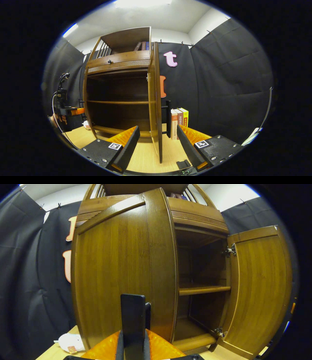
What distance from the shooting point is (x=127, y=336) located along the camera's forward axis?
0.104 meters

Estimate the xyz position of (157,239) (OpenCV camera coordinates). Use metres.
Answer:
(0.004, -0.051, 0.148)

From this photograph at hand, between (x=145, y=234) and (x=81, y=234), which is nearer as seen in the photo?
(x=145, y=234)

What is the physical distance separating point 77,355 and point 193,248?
0.920 metres

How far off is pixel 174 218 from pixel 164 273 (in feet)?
0.871

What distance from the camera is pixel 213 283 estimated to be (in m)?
0.479

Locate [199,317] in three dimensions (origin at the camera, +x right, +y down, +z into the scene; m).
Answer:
(0.275, 0.296, 0.573)

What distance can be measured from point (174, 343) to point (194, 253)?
22.32 inches

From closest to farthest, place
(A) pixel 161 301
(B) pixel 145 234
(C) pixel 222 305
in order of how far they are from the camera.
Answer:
(A) pixel 161 301
(B) pixel 145 234
(C) pixel 222 305

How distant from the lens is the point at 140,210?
0.169 meters

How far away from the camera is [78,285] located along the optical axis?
237mm

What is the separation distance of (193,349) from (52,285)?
1061mm

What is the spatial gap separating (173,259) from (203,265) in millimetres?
504

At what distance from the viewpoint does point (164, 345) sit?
0.090 m

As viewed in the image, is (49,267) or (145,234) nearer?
(145,234)

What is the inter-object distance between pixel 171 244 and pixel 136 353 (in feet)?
0.518

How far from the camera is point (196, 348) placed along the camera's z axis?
0.334 meters

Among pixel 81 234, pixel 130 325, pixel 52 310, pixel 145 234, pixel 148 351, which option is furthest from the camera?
pixel 52 310

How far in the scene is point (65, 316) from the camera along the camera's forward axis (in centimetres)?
63.3

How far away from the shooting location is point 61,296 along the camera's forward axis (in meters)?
0.633

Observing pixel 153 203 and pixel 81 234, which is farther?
pixel 81 234

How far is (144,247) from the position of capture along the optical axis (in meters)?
0.163

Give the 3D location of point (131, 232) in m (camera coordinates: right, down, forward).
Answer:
(-0.037, -0.074, 0.170)
